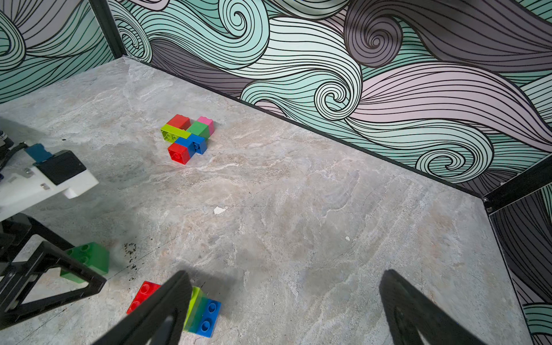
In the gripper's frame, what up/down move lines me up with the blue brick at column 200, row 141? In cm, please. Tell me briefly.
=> It's 4.8 cm down.
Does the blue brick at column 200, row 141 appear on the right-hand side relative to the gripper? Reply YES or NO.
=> NO.
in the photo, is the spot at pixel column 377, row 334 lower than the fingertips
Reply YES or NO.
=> YES.
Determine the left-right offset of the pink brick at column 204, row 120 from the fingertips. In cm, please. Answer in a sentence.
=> The arm's lateral step to align the jaws with the pink brick at column 204, row 120 is 18.8 cm left.
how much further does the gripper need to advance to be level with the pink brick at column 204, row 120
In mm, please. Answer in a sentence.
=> The approach depth from the fingertips to the pink brick at column 204, row 120 is about 401 mm.
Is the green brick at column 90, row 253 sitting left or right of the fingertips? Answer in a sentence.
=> To reach the green brick at column 90, row 253, the hand has to go left.
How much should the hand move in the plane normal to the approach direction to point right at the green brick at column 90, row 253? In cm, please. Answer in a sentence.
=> It's 25.4 cm left and 11.8 cm down in the gripper's frame.
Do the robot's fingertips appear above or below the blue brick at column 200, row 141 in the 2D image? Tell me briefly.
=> In the 2D image, the robot's fingertips are below the blue brick at column 200, row 141.
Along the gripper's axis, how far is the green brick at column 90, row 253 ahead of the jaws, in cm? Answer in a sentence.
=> Only counting the approach direction, the green brick at column 90, row 253 is forward of the fingertip plane by 11.9 cm.
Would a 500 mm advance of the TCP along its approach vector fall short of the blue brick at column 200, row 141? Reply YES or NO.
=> NO.
